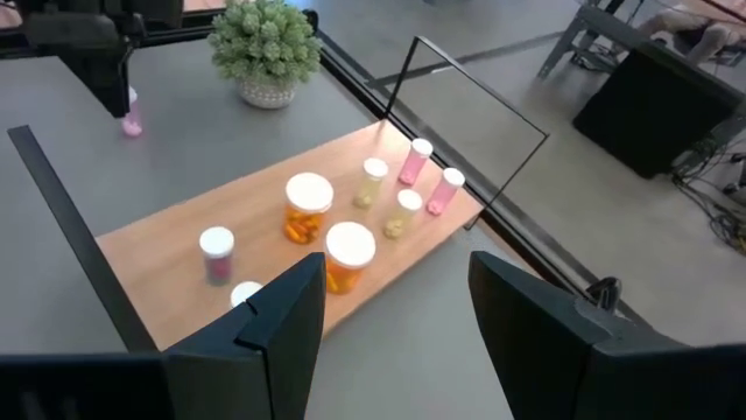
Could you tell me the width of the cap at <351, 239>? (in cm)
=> 4.5 centimetres
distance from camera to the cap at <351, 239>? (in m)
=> 0.343 metres
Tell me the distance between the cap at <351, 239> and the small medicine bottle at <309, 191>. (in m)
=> 0.062 metres
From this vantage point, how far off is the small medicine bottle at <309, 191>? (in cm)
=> 36.0 centimetres
